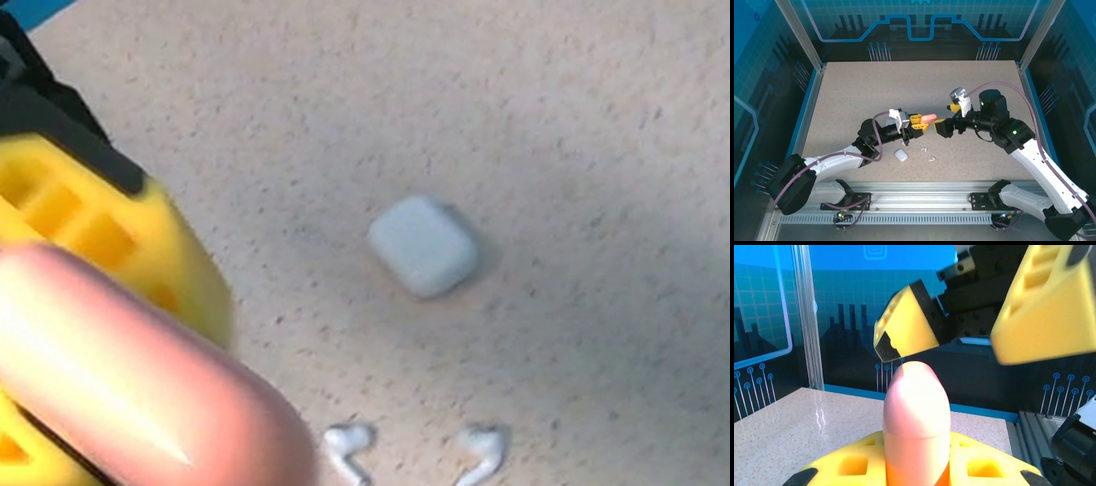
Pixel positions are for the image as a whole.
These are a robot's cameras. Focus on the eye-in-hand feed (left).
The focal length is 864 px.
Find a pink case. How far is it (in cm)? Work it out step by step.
Position in the image: (130, 389)
Edges: (83, 455), (182, 325)
Apparent span = √((182 − 83)² + (455 − 325)²) = 163 px
Physical span ≈ 2.2 cm
Depth = focal length × physical span ÷ apparent span = 864 × 2.2 ÷ 163 = 11.7 cm
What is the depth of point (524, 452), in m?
0.40
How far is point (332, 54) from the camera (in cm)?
59.8
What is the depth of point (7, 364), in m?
0.12
